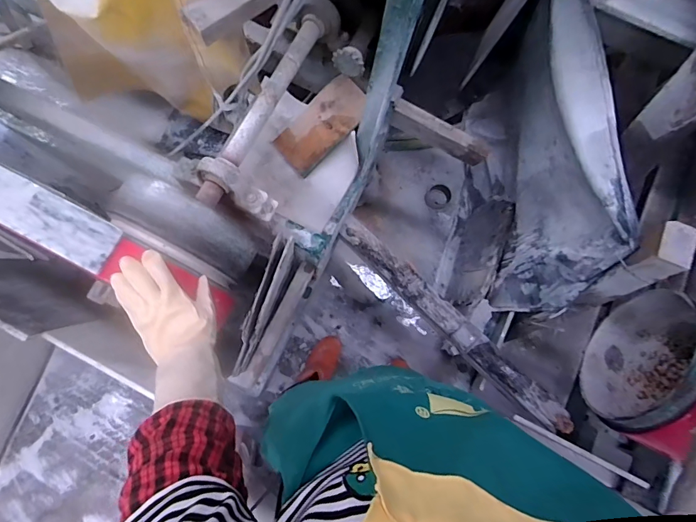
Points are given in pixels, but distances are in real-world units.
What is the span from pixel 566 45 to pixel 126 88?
4.153 ft

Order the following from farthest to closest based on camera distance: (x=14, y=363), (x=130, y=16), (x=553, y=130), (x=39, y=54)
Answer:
(x=39, y=54) > (x=14, y=363) > (x=553, y=130) > (x=130, y=16)

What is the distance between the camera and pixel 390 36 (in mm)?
640

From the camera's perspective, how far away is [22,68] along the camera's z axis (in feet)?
4.696

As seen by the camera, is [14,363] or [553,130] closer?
[553,130]

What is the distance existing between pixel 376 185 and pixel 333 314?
49.4 centimetres

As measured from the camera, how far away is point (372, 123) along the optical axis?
0.814m

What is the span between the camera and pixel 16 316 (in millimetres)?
716

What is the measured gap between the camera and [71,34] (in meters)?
1.092

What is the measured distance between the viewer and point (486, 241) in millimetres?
1285

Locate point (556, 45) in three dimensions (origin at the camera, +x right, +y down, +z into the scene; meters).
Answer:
(0.430, -0.448, 0.856)

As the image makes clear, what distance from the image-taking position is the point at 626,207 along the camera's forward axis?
0.749 metres

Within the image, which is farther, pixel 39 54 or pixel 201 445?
pixel 39 54

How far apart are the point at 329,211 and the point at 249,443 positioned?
1.865 feet

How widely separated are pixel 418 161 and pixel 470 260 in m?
0.406

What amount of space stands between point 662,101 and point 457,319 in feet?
2.041

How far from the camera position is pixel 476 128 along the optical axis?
147.2cm

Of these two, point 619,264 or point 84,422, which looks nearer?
point 619,264

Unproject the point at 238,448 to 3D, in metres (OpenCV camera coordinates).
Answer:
(-0.229, 0.389, 0.808)

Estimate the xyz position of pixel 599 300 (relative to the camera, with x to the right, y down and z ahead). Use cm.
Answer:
(50.7, 8.0, 84.4)

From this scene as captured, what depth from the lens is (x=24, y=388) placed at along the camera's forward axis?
1129 millimetres

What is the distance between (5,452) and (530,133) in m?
1.726

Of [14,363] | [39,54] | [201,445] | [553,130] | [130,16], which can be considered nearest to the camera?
[201,445]
